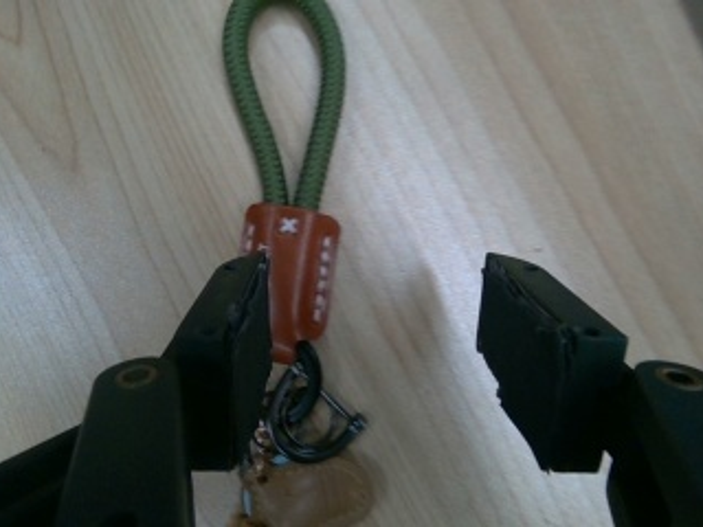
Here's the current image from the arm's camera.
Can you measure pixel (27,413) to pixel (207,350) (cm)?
9.3 centimetres
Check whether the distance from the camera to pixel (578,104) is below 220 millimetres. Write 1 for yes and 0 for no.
1
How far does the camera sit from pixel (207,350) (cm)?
6.9 centimetres
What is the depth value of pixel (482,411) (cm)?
13.2 centimetres
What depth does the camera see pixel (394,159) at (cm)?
13.4 centimetres
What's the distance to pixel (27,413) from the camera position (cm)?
12.6 centimetres
